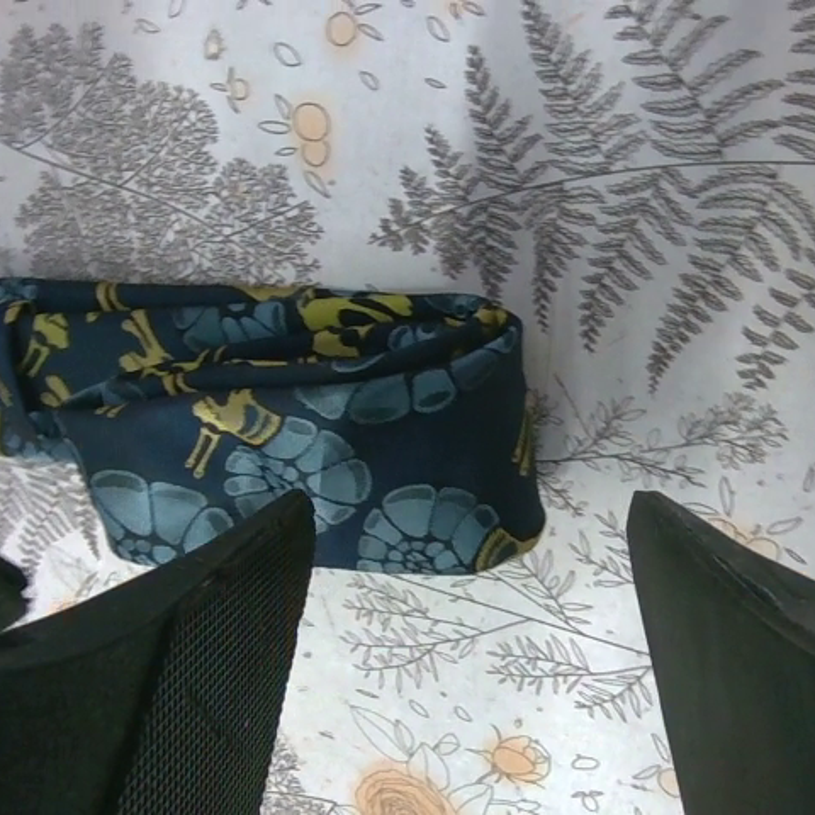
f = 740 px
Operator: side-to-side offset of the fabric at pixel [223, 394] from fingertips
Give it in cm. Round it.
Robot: 6 cm left
